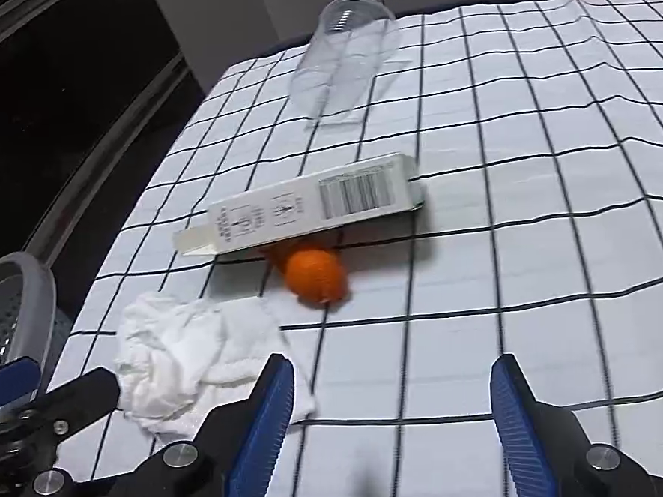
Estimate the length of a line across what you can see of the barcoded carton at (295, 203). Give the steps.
Physical span ~ 2.6 cm
Edge pixels: (290, 180), (303, 235)
Span in the image = sqrt((303 - 290)**2 + (235 - 180)**2) = 57 px
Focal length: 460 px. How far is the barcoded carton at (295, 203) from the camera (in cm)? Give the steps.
Distance = focal length * physical span / span in the image = 460 * 2.6 / 57 = 21.0 cm
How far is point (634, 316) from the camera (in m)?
0.165
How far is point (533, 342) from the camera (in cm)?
17.3
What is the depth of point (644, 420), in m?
0.138
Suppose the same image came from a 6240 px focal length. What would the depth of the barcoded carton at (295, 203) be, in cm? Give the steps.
Distance = focal length * physical span / span in the image = 6240 * 2.6 / 57 = 284.6 cm
